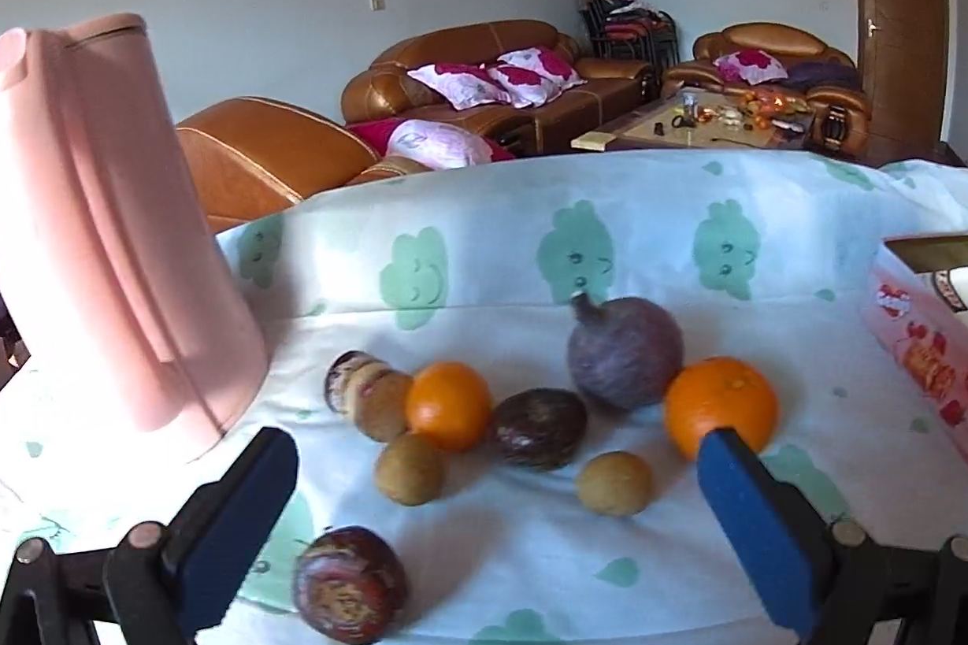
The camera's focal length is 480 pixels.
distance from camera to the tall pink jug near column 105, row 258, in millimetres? Estimated at 115 millimetres.
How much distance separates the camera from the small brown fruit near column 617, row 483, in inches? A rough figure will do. About 6 inches.
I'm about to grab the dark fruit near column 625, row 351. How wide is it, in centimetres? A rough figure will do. That'd be about 5 centimetres.
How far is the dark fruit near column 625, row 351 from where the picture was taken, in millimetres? It's roughly 178 millimetres from the lens.
